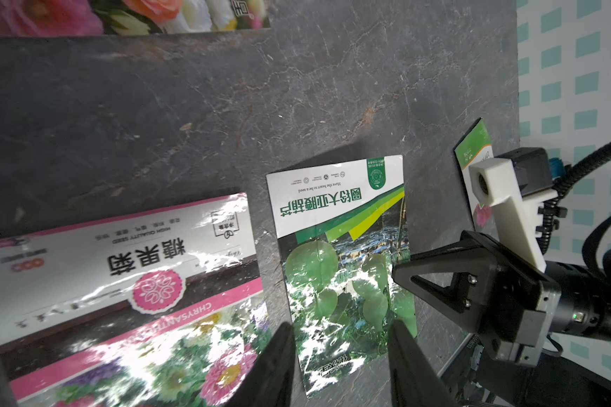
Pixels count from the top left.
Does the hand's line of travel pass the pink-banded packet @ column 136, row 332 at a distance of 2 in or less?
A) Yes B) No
B)
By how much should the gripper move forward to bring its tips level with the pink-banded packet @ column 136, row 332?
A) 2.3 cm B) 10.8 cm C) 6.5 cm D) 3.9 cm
A)
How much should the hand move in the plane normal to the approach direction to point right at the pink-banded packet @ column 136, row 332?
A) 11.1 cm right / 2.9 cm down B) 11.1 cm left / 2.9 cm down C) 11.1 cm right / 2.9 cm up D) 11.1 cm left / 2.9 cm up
B)
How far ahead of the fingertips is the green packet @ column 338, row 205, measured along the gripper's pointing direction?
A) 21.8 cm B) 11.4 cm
B)
